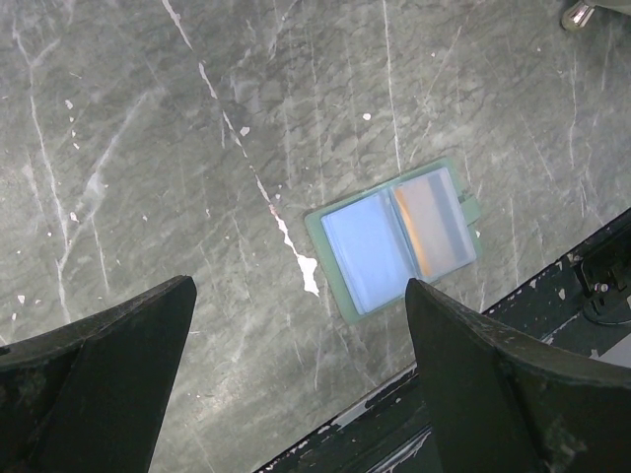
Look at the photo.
> The card holder at x=394, y=241 — depth? Measure in millimeters. Reply in plain English.
Looks like 342 mm.
> Is it the case that the point at x=515, y=370 lies farther from the camera than the point at x=255, y=72?
No.
> how far behind the point at x=493, y=356, depth-wise, is the point at x=88, y=177? Measure in millimeters. Reply in plain English.
Around 199 mm, I think.
> Please identify which of the point at x=555, y=167 and the point at x=72, y=372 is nearest the camera. Reply in plain English.
That's the point at x=72, y=372.
> How far into the scene is the point at x=185, y=117, counting from the camera? Measure in millimeters. Reply in plain English.
The camera is 305 mm from the point at x=185, y=117.
